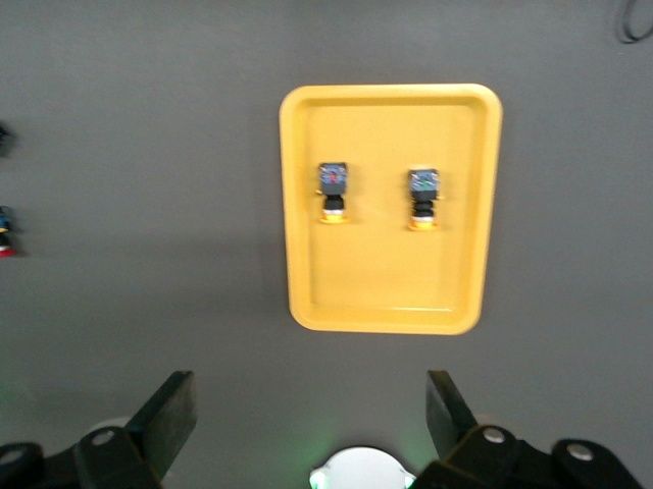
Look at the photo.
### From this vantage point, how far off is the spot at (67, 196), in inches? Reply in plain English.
22.8 inches or so.

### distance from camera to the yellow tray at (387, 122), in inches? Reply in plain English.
Estimated at 19.7 inches.

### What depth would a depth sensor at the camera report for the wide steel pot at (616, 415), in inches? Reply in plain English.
This photo doesn't show any wide steel pot.

